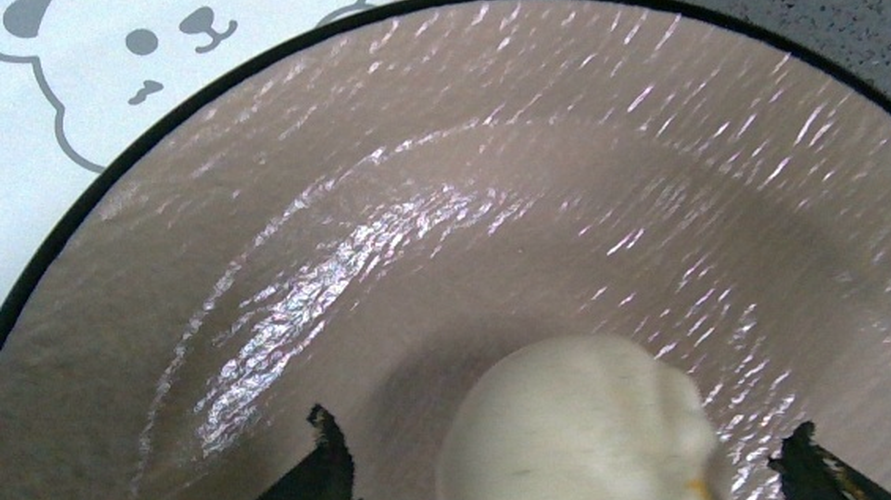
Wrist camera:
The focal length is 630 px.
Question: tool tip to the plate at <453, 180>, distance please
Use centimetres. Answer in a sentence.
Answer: The plate at <453, 180> lies roughly 7.3 centimetres from the fingertips.

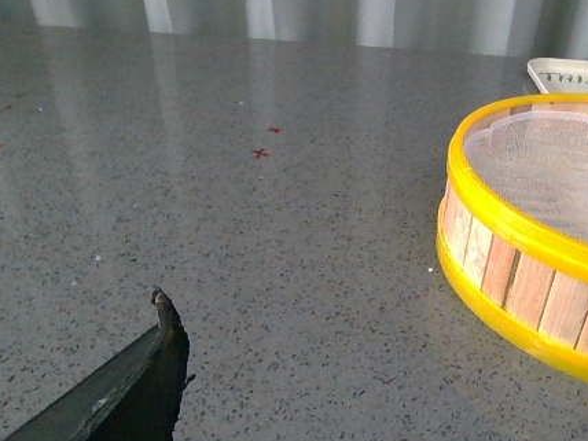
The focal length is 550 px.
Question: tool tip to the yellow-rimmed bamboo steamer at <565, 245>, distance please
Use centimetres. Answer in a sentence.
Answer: The yellow-rimmed bamboo steamer lies roughly 15.2 centimetres from the fingertips.

